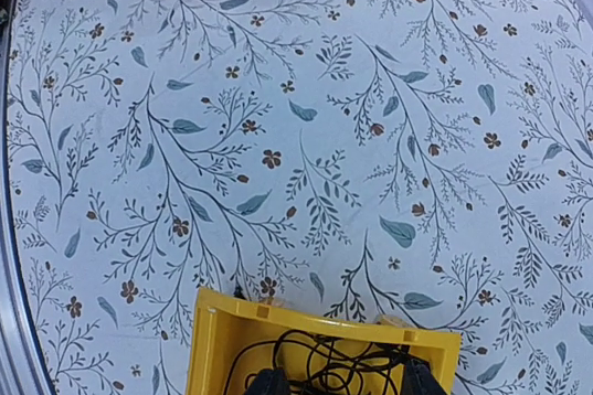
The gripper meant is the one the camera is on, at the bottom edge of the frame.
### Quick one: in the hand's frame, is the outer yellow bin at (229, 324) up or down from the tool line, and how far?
4.6 inches down

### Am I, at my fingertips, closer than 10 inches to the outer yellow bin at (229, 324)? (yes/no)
yes

